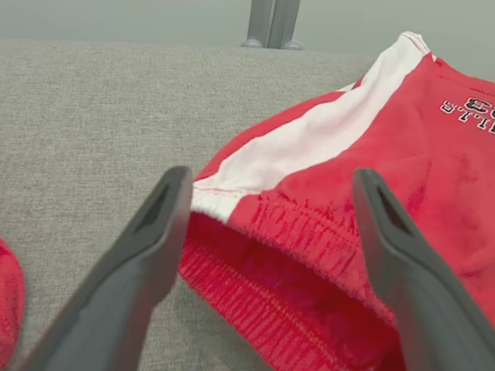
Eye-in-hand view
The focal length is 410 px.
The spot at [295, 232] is 5.9 centimeters above the work surface.
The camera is 15.3 centimeters above the work surface.
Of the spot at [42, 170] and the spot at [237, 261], the spot at [237, 261] is higher.
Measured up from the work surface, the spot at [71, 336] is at 8.9 centimeters.
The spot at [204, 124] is 0.0 centimeters above the work surface.
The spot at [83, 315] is 8.8 centimeters above the work surface.
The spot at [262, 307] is 3.3 centimeters above the work surface.
